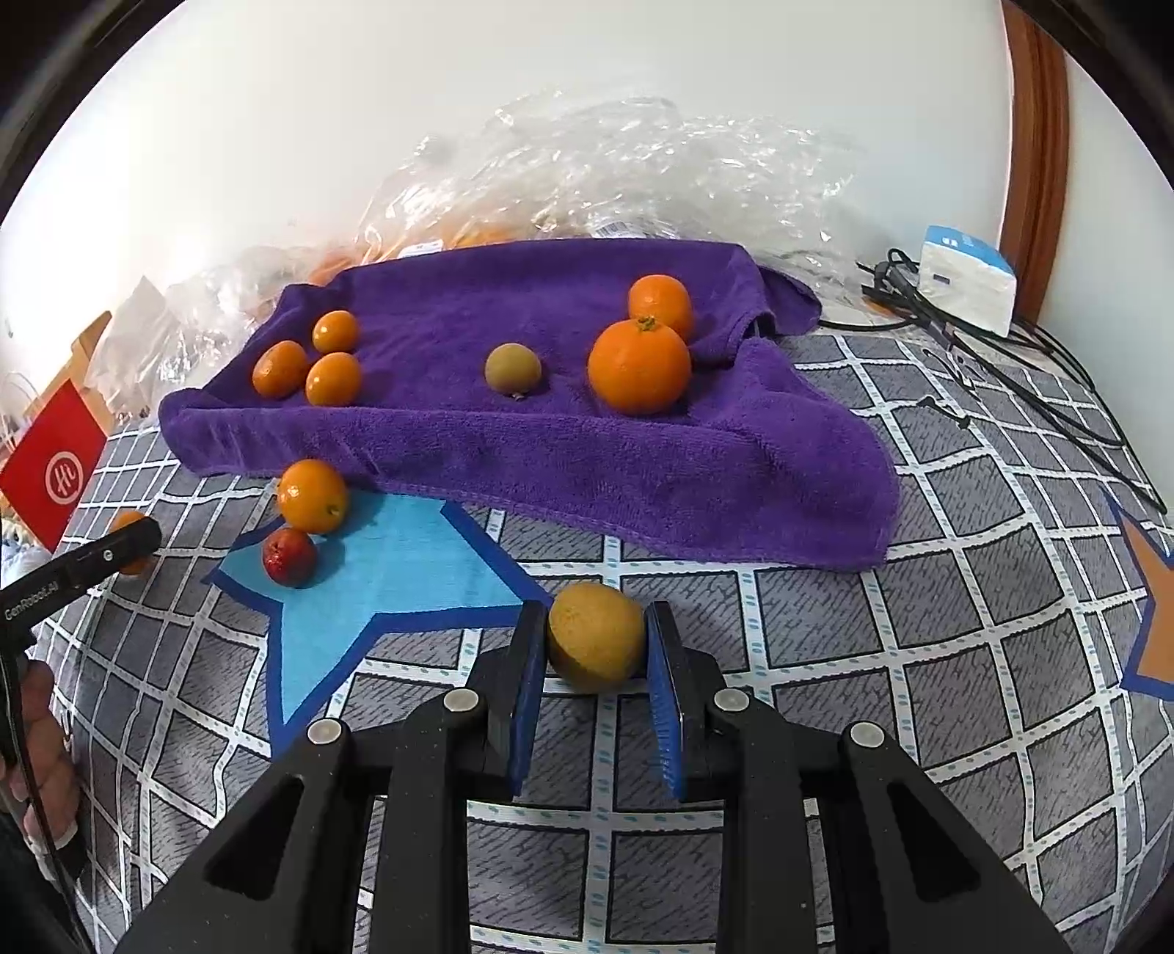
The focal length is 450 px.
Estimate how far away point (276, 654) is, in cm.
12.8
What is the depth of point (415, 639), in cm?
13.3
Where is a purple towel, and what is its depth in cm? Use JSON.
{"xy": [760, 468], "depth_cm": 12.6}
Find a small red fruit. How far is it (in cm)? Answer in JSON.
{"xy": [287, 551], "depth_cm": 14.2}
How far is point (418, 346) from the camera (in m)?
0.26
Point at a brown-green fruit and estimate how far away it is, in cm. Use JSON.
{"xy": [596, 624], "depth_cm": 10.8}
